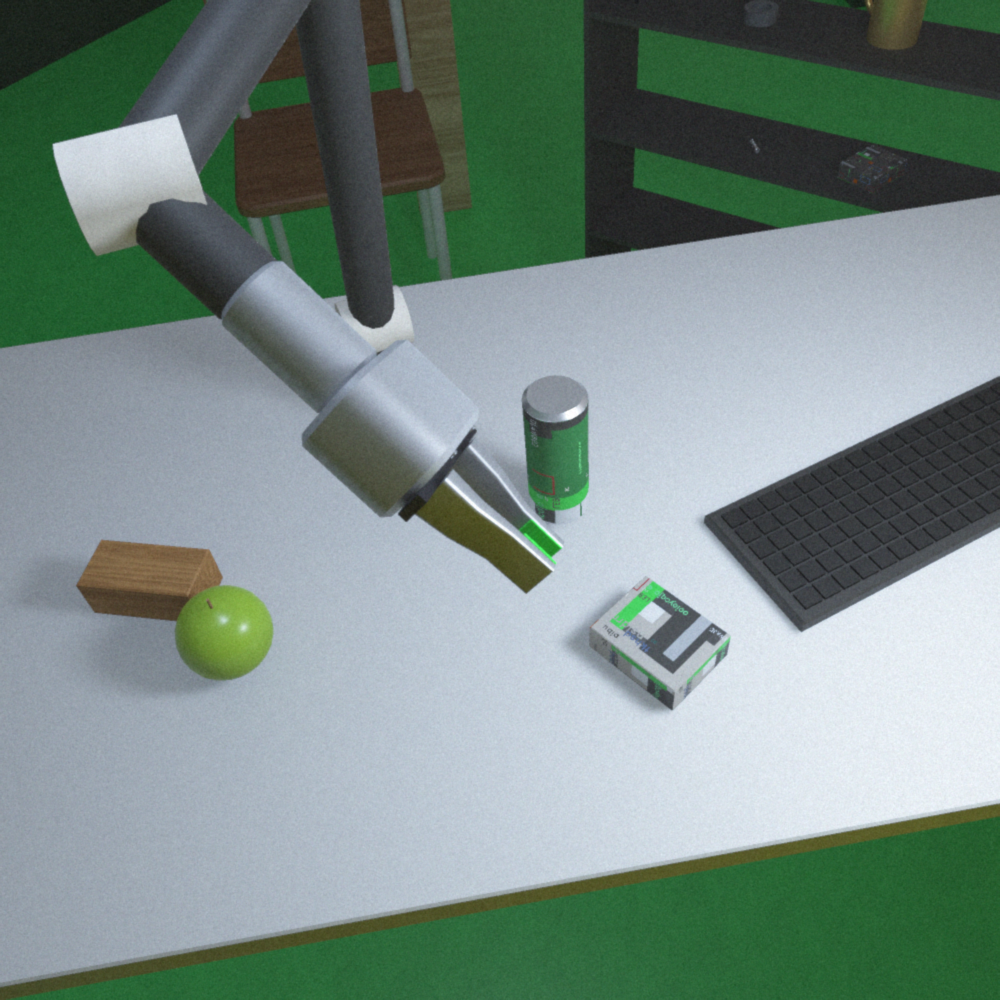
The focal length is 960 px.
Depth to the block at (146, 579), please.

78.3 cm

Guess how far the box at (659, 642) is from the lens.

72.4 cm

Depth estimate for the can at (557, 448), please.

76.7 cm

